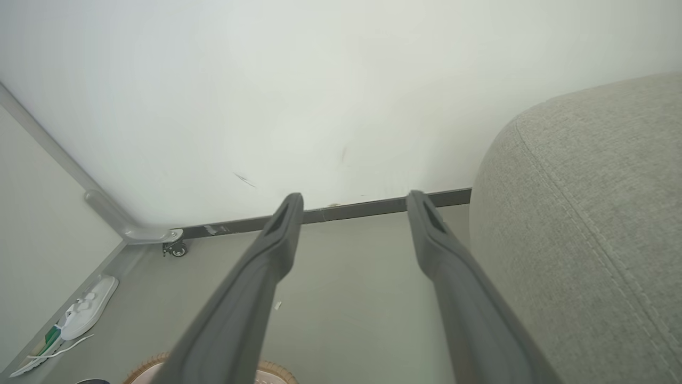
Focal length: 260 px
When you look at this picture and think about how far things are from the camera, which would you say is nearer, the surface at (360, 120) or the surface at (185, 151)?
the surface at (360, 120)
How far away from the viewer does the surface at (565, 347) sit, in m? A rough figure will do.
about 0.15 m
Could you estimate how far the surface at (532, 223) is from the camera, in m? A rough figure will do.
about 0.20 m
How far is the surface at (413, 156) from where the picture was taken, in m? A rough figure will do.
about 0.54 m
How far does the surface at (558, 228) lie from the point of view of this shot, in m? A rough figure will do.
about 0.17 m
What's the distance from my viewpoint to the surface at (552, 248), in m? A rough figure will do.
about 0.17 m
